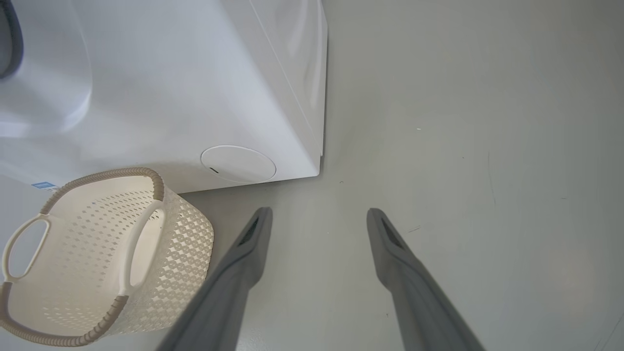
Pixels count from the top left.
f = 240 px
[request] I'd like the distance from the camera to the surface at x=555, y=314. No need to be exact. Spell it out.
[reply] twenty-one centimetres
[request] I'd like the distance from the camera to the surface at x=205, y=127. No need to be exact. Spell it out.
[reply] twenty-seven centimetres
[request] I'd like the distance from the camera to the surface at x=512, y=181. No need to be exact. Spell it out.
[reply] twenty-nine centimetres
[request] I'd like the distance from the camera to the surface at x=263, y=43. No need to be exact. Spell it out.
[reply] twenty-three centimetres
